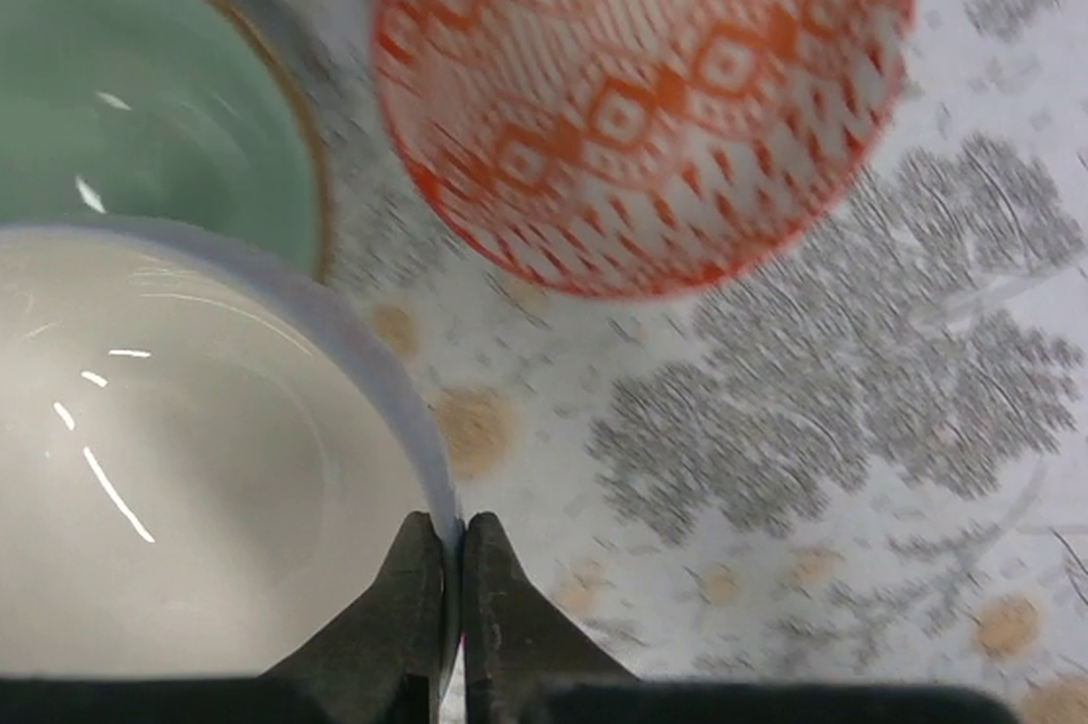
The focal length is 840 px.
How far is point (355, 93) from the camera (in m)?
0.24
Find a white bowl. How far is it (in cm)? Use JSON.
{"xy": [105, 453], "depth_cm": 17.6}
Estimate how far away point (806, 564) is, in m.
0.27
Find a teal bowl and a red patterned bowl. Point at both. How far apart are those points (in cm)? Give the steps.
Teal bowl: at (78, 91), depth ≈ 21.7 cm
Red patterned bowl: at (635, 99), depth ≈ 22.9 cm
Offset in the image plane ≈ 14.8 cm
Depth offset = 22.9 - 21.7 = 1.2 cm
Total distance = √(offset in the image plane² + depth offset²) = √(14.8² + 1.2²) = 14.8 cm
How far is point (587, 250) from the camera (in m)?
0.21
